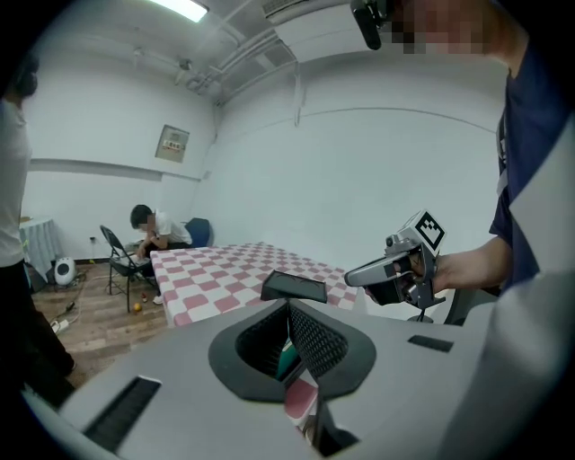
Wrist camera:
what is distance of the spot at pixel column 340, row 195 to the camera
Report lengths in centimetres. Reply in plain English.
In camera coordinates, the spot at pixel column 340, row 195 has a depth of 99.0 centimetres.

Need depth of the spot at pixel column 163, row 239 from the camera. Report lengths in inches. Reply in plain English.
In camera coordinates, the spot at pixel column 163, row 239 has a depth of 43.2 inches.

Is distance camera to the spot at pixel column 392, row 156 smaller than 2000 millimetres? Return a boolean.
true

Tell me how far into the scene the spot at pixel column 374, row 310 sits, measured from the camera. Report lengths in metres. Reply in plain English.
Looking through the camera, the spot at pixel column 374, row 310 is about 0.837 metres away.

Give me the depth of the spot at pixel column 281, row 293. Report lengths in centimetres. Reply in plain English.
Relative to the camera, the spot at pixel column 281, row 293 sits at a depth of 46.9 centimetres.

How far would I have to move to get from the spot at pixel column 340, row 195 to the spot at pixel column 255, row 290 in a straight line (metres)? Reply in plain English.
Measured in 3D, the distance from the spot at pixel column 340, row 195 to the spot at pixel column 255, row 290 is 0.879 metres.

